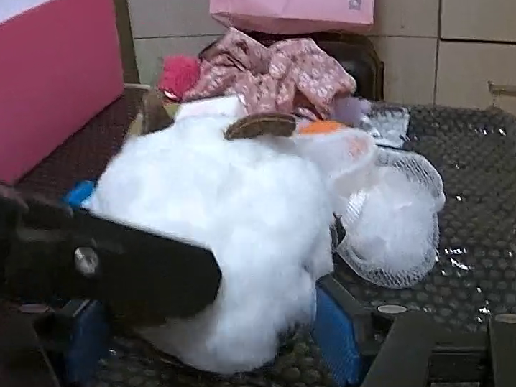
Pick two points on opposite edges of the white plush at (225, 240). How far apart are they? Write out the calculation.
Actual size ≈ 6.9 cm
Edge pixels: (177, 120), (273, 358)
Apparent size = sqrt((273 - 177)^2 + (358 - 120)^2) = 257 px
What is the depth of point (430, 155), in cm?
34.0
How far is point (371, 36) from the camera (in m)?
1.099
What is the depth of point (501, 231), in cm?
26.4
